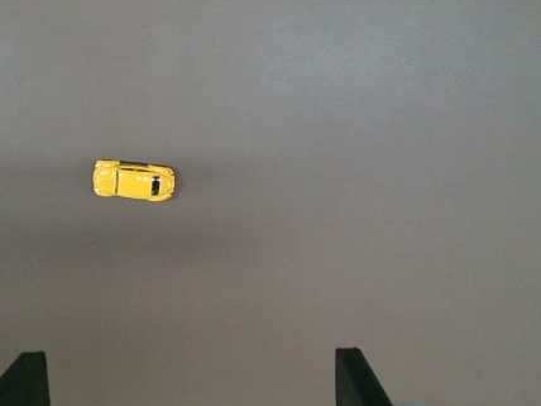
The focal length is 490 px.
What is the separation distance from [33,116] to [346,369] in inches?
23.43

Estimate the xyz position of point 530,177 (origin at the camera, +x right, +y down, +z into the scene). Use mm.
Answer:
(327, -33, 647)

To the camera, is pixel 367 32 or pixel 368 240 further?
pixel 368 240

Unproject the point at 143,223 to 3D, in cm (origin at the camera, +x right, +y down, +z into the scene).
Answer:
(-17.2, 2.7, 65.0)

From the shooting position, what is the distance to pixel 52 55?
599 millimetres

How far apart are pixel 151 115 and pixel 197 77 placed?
7.8 centimetres

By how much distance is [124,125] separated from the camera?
621mm

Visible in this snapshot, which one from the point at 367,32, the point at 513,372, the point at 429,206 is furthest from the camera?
the point at 513,372

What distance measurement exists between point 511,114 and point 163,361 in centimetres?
56.4

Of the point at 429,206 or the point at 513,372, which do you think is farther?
the point at 513,372

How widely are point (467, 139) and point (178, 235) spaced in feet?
1.282

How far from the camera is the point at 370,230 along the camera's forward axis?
657 mm

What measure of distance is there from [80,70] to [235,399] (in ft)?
1.642

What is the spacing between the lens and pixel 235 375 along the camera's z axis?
0.698m

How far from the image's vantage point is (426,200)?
2.134ft

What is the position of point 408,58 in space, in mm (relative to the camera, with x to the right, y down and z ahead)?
(170, -178, 612)

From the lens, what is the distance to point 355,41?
0.606m

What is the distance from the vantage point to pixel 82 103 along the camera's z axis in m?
0.614

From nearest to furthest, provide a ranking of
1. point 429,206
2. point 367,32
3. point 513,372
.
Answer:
point 367,32, point 429,206, point 513,372

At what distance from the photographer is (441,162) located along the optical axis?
64.0 cm

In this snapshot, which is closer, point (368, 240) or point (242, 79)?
point (242, 79)

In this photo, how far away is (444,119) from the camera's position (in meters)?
0.629

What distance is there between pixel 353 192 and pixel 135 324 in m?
0.349
